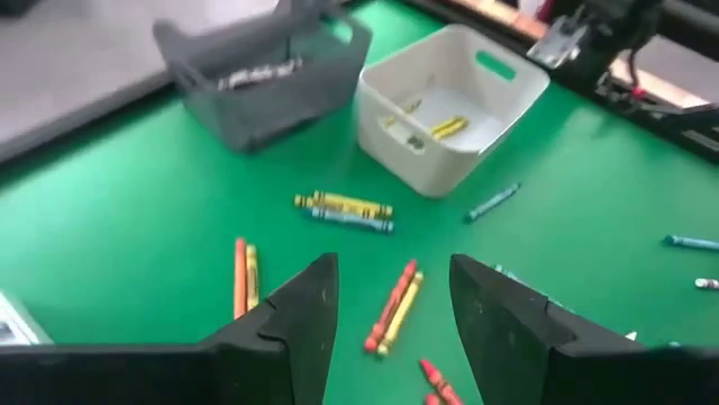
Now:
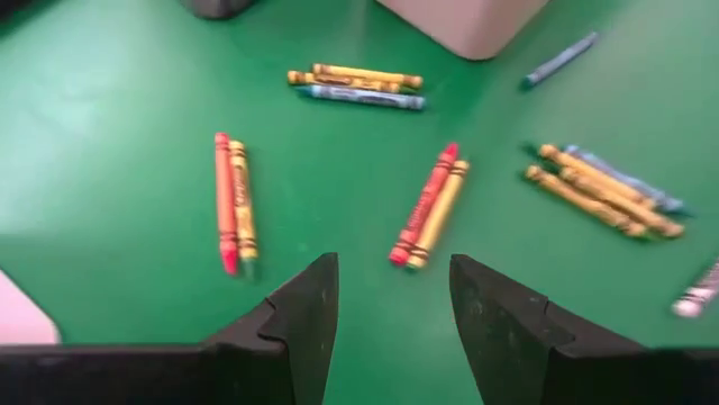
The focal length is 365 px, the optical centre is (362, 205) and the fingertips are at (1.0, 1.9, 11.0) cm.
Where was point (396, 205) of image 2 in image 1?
[370, 304]
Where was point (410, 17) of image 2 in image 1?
[385, 162]
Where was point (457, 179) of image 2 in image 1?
[415, 287]
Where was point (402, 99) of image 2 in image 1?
[378, 224]
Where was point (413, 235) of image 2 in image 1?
[383, 328]
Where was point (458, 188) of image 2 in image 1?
[416, 295]
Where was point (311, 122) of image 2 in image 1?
[309, 237]
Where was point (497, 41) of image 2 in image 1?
[447, 187]
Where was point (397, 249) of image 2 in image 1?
[370, 339]
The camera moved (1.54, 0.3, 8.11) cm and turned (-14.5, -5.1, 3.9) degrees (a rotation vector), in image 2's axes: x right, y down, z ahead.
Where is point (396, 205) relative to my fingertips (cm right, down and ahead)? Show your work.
Same point in image 1: (370, 304)
Lens distortion: small
With the camera's turn undone = (370, 304) rotated by (14.5, 5.1, -3.9) degrees = (405, 208)
Parallax in x = 405 - 396 = 9 px, too small to triangulate
Estimated depth ~ 22.9 cm
Right of the camera = (x - centre x) * depth / focal length = (396 - 362) * 22.9 / 365 = 2.1 cm
Down from the camera = (y - centre y) * depth / focal length = (205 - 205) * 22.9 / 365 = 0.0 cm
Offset = (right, down, depth) - fingertips = (2.1, 0.0, 22.9) - (1.0, 1.9, 11.0) = (1.1, -1.9, 11.9) cm
If I closed now, would that point be between the fingertips? no
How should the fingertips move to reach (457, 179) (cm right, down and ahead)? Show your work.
Same point in image 1: (415, 287)
Lens distortion: small
With the camera's turn undone = (415, 287) rotated by (14.5, 5.1, -3.9) degrees = (450, 189)
Parallax in y = 189 - 179 = 10 px
Pixels from centre = 189 - 205 = -16 px
Depth = (focal length * move down - pixels from centre * move ahead) / parallax = (365 * 0.3 - (-16) * 8.11) / 10 = (109.5 - (-129.76)) / 10 = 239.26 / 10 = 23.9 cm
Right of the camera = (x - centre x) * depth / focal length = (457 - 362) * 23.9 / 365 = 6.2 cm
Down from the camera = (y - centre y) * depth / focal length = (179 - 205) * 23.9 / 365 = -1.7 cm
Offset = (right, down, depth) - fingertips = (6.2, -1.7, 23.9) - (1.0, 1.9, 11.0) = (5.2, -3.6, 12.9) cm
If I closed now, would that point be between the fingertips? no
